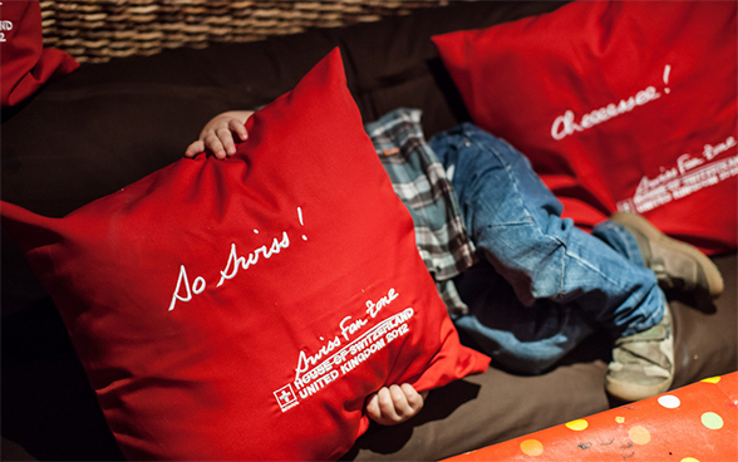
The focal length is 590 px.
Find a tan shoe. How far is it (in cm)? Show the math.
Location: (672, 257)
Edge pixels: (613, 215), (719, 294)
Size in the image = √((719 − 613)² + (294 − 215)²) = 132 px
True size ≈ 14.7 cm
Depth = focal length × true size ÷ size in the image = 590 × 14.7 ÷ 132 = 65.7 cm
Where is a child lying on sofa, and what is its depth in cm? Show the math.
Location: (521, 260)
Edge pixels: (224, 113), (672, 339)
Size in the image = √((672 − 224)² + (339 − 113)²) = 502 px
True size ≈ 52.1 cm
Depth = focal length × true size ÷ size in the image = 590 × 52.1 ÷ 502 = 61.2 cm
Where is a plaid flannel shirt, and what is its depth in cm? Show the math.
Location: (426, 200)
Edge pixels: (390, 112), (466, 310)
Size in the image = √((466 − 390)² + (310 − 112)²) = 212 px
True size ≈ 22.2 cm
Depth = focal length × true size ÷ size in the image = 590 × 22.2 ÷ 212 = 61.8 cm
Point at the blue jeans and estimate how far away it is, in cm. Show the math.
Location: (537, 260)
Edge pixels: (439, 134), (613, 335)
Size in the image = √((613 − 439)² + (335 − 134)²) = 266 px
True size ≈ 27.4 cm
Depth = focal length × true size ÷ size in the image = 590 × 27.4 ÷ 266 = 60.8 cm
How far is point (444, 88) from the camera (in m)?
0.699
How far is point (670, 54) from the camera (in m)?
0.634
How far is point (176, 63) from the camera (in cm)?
63.0
